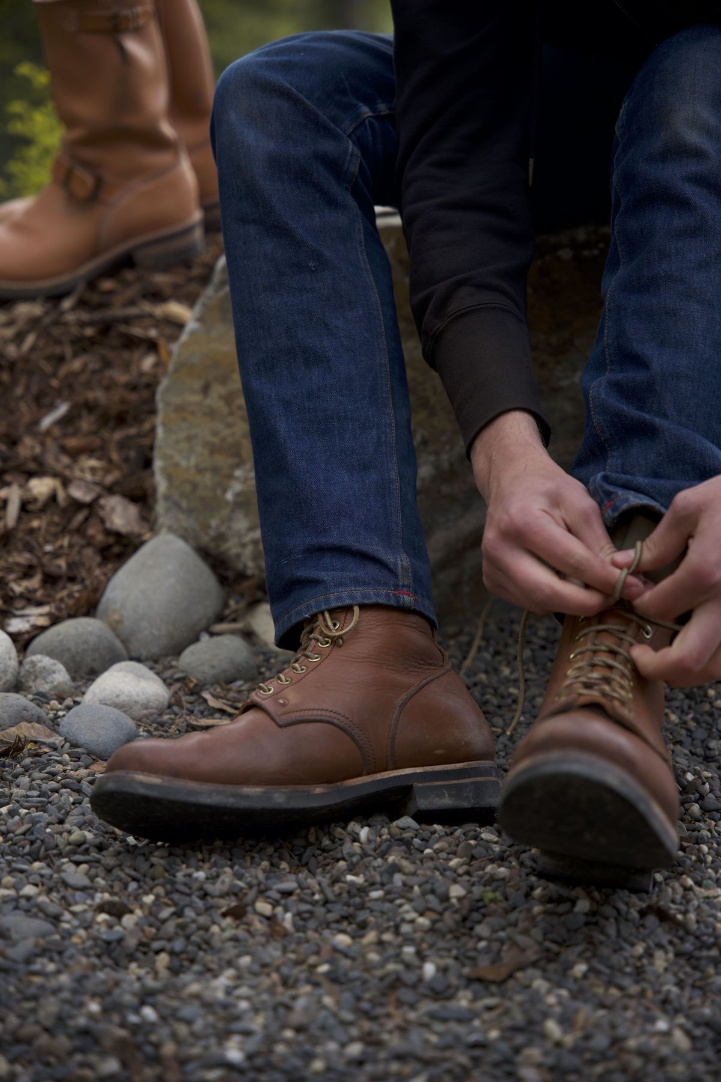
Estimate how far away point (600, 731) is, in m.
1.010
